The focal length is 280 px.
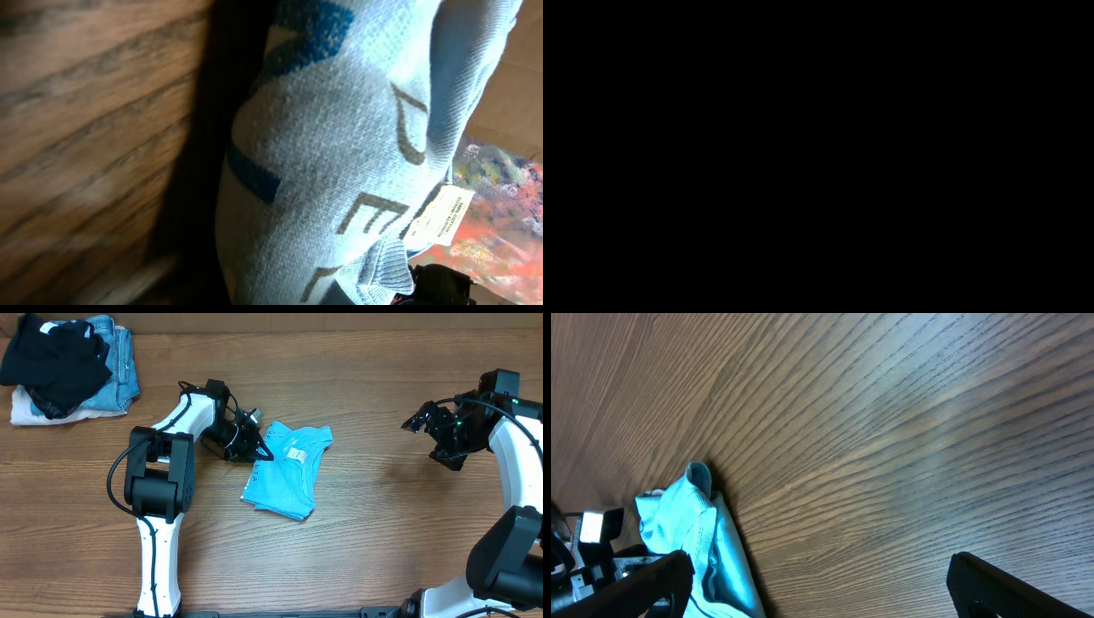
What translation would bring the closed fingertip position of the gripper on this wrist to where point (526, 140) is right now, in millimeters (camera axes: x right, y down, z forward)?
(697, -69, 649)

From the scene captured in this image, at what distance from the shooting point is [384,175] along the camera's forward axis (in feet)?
0.219

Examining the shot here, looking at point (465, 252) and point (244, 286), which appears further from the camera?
point (465, 252)

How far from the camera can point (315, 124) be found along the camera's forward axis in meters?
0.064

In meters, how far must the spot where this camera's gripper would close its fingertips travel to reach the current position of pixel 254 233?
0.028

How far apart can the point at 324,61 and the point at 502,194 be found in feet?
3.517

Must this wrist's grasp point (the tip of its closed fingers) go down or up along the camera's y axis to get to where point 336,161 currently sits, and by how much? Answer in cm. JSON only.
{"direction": "up", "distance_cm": 3.2}

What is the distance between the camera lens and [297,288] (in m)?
0.073

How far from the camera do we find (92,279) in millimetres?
58

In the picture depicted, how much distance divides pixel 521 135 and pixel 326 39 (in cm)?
96.2

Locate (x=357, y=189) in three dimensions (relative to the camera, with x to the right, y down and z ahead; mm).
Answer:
(21, 9, 67)

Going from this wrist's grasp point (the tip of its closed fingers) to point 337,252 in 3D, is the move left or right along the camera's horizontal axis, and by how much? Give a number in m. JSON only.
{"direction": "right", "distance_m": 0.018}

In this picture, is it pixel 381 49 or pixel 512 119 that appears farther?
pixel 512 119

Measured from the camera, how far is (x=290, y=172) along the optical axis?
0.218 ft

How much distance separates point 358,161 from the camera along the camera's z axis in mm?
65

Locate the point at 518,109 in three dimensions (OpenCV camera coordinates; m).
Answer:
(0.650, -0.117, 0.719)

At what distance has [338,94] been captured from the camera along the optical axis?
64 mm

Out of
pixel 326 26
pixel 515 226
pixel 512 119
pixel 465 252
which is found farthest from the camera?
pixel 465 252

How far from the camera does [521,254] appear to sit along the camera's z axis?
2.985 ft

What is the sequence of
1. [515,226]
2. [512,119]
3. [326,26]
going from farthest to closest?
1. [515,226]
2. [512,119]
3. [326,26]

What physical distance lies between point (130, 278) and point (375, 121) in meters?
0.072

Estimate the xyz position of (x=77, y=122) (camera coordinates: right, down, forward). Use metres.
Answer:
(-0.030, -0.005, 0.042)

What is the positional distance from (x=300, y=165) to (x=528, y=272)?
127.7 centimetres

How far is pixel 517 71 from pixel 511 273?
0.725m

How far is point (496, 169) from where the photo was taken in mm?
828

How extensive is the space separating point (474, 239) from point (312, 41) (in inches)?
47.81

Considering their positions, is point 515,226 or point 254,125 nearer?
point 254,125
